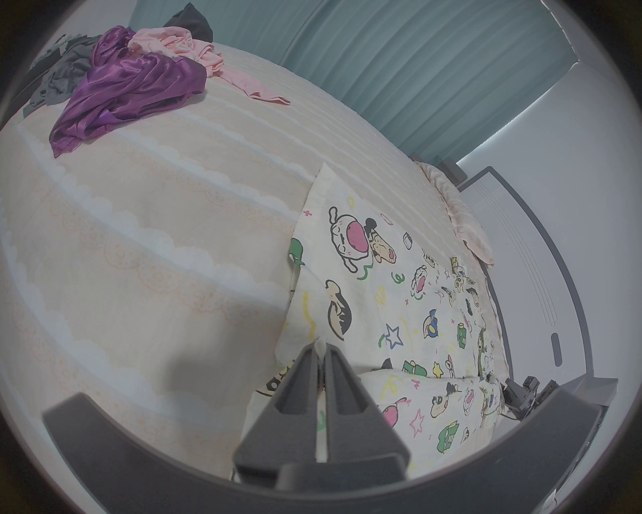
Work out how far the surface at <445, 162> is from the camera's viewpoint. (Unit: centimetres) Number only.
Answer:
119.6
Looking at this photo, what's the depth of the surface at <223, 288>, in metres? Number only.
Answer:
0.095
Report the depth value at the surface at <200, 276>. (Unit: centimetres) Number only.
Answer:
9.0
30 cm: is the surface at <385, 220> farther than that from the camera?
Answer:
No
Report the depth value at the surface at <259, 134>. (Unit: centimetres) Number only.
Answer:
19.2
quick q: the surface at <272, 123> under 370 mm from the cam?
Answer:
Yes
